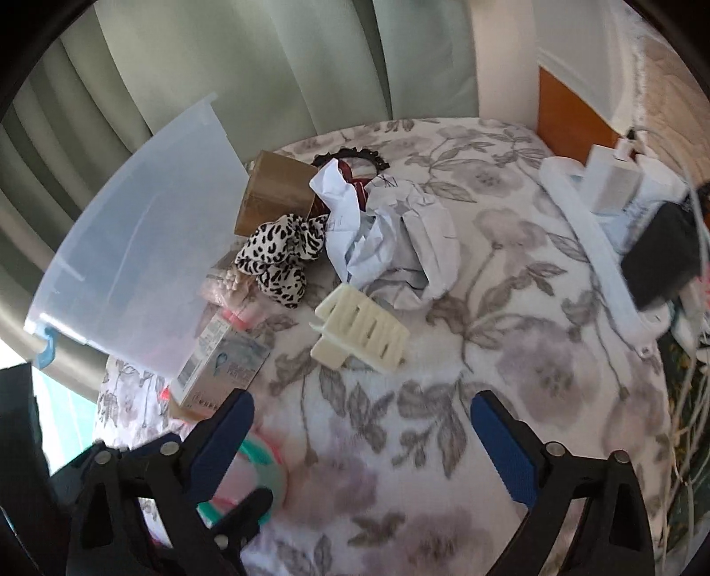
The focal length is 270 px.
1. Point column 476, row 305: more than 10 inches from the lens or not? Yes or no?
No
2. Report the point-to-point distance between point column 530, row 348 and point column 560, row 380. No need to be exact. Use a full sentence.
The segment joining point column 530, row 348 and point column 560, row 380 has a length of 1 inch.
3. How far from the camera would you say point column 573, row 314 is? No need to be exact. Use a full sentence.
The camera is separated from point column 573, row 314 by 6 inches.
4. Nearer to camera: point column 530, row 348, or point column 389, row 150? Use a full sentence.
Looking at point column 530, row 348 and point column 389, row 150, the camera sits closer to point column 530, row 348.
